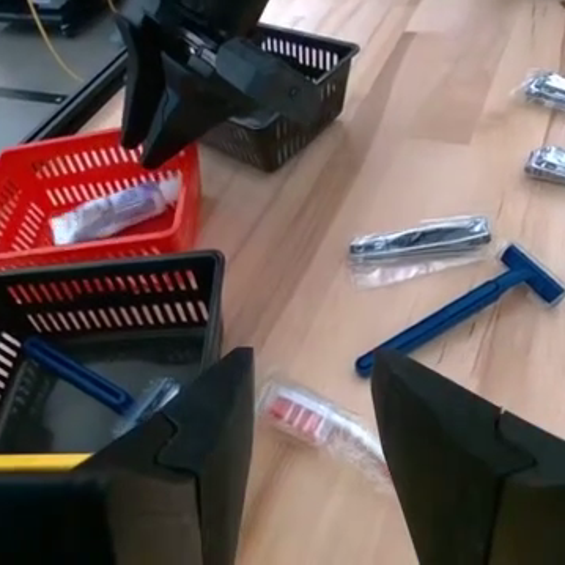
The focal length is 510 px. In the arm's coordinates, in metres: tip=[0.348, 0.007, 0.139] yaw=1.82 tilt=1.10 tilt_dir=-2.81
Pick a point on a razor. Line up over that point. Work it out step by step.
Razor: at (465, 306)
Going straight down, the gripper lands at: (349, 560)
Error right in the picture ≈ 0.073 m
Error up in the picture ≈ 0.111 m
Picture right, in the arm's axes = (cos(yaw), sin(yaw)) = (cos(1.82), sin(1.82)) = (-0.247, 0.969)
Picture up, in the arm's axes = (-sin(yaw), cos(yaw)) = (-0.969, -0.247)
Move = error right × picture right + error up × picture up = 0.073 × (-0.247, 0.969) + 0.111 × (-0.969, -0.247) = (-0.126, 0.043) m
Goal = tip + move = (0.348, 0.007) + (-0.126, 0.043) = (0.222, 0.050) m
Distance to move = √((-0.126)² + 0.043²) = 0.133 m
Lined up before moving (within 0.02 m)? 0.133 ≥ 0.02, so no
